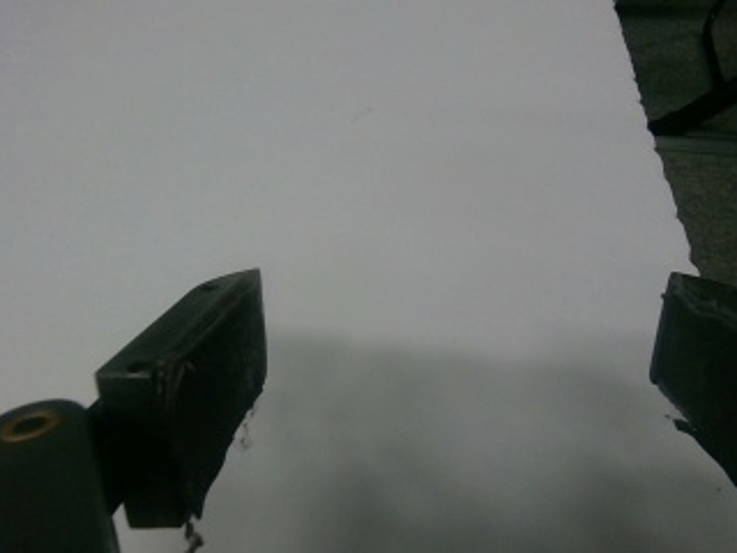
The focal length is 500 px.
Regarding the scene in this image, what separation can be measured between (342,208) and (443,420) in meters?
0.083

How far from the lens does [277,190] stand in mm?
181

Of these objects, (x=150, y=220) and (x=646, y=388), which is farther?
(x=150, y=220)

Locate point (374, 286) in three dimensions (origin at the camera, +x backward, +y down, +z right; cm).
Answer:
(-15.0, 0.3, 0.2)

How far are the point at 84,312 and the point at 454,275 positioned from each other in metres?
0.111

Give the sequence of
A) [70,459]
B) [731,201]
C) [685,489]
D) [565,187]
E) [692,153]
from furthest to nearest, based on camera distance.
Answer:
1. [692,153]
2. [731,201]
3. [565,187]
4. [685,489]
5. [70,459]

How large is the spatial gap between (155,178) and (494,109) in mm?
135

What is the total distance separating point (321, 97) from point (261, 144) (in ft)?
0.124

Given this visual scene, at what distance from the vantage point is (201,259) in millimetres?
164

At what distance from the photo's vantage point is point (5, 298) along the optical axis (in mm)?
161

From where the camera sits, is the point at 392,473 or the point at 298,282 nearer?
the point at 392,473

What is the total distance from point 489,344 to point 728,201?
1.057 metres

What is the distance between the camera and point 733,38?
50.91 inches

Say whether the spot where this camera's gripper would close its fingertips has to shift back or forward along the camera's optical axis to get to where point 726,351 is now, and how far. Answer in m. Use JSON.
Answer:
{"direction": "back", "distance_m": 0.039}

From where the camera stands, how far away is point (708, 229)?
89.3 cm

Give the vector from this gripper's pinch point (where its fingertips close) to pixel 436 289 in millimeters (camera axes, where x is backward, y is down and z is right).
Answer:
(-36, -5, 2)

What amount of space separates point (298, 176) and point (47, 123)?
120 mm

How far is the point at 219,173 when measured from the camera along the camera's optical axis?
0.626 feet

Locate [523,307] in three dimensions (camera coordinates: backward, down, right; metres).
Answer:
(-0.139, 0.009, 0.044)

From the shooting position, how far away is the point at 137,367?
6.7cm

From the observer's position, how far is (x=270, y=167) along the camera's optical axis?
0.626 ft

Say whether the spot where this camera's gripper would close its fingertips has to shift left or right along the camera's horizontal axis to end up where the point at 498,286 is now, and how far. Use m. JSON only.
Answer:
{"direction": "right", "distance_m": 0.021}

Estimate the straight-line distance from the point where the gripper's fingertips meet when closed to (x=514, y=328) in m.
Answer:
0.034

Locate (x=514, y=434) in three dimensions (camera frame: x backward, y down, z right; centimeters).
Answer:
(-11.7, 3.8, 3.5)

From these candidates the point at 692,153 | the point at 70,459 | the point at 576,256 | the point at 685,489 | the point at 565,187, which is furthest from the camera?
the point at 692,153

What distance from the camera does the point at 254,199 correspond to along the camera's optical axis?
0.589 ft
